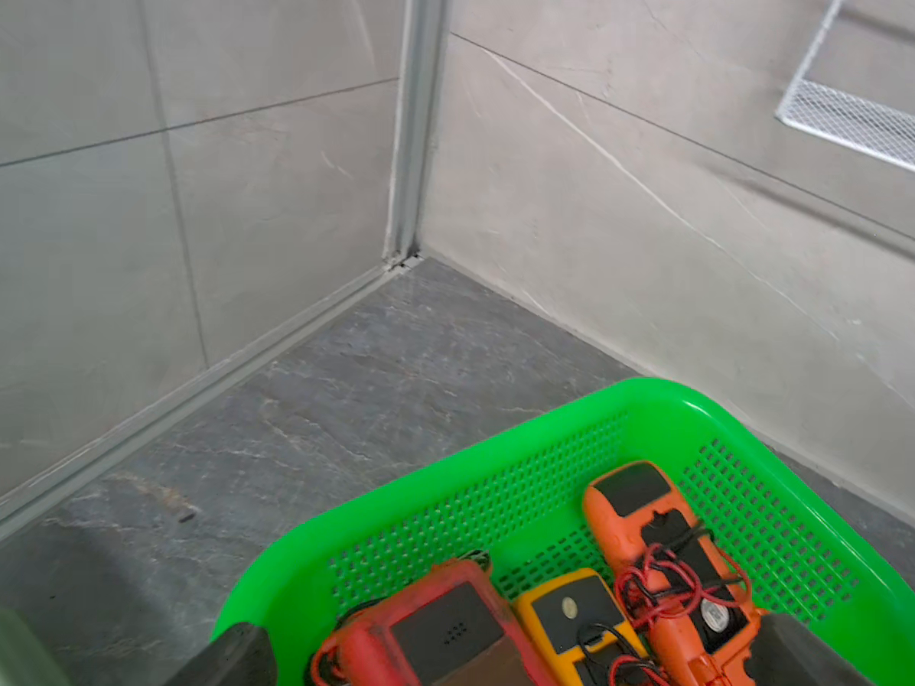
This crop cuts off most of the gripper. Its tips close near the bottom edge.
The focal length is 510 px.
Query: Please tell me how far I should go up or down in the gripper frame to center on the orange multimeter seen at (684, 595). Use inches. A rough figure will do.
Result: 7 in down
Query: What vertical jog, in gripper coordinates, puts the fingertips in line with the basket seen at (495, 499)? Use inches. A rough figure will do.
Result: 6 in down
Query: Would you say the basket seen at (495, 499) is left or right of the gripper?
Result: left
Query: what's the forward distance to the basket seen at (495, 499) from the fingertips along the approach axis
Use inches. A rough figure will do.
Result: 8 in
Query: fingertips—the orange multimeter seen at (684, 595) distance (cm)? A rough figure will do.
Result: 28 cm
